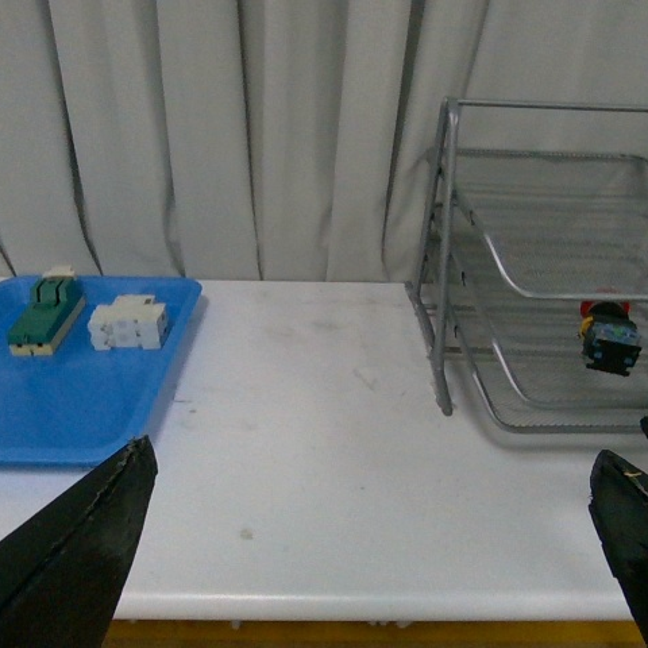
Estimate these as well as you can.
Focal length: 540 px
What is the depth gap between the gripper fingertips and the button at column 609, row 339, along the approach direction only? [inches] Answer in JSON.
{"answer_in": 11.8}
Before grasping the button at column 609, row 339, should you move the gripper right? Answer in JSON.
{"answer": true}
